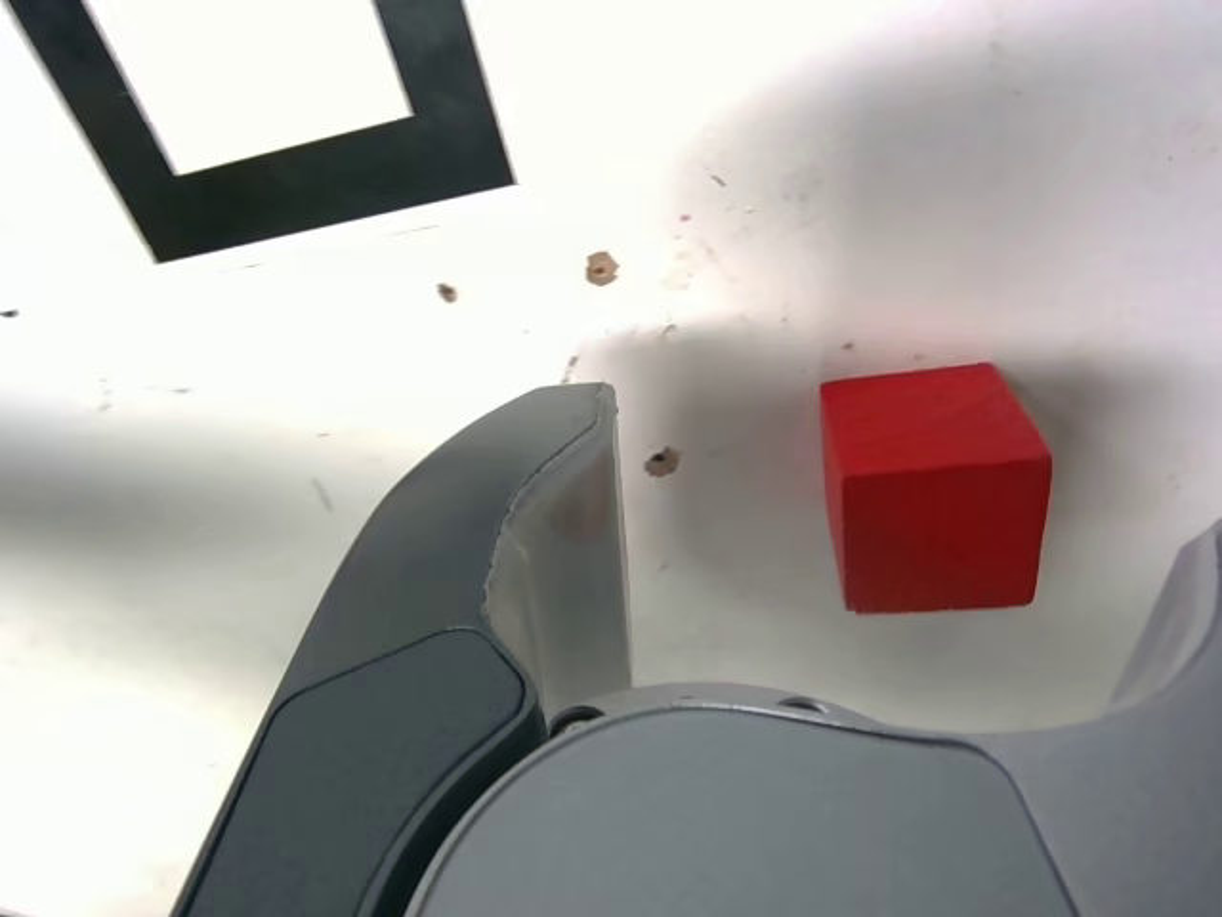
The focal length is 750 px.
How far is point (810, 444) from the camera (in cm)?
19.0
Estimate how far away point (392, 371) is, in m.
0.194
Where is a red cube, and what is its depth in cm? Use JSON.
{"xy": [936, 488], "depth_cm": 14.3}
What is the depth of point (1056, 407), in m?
0.175
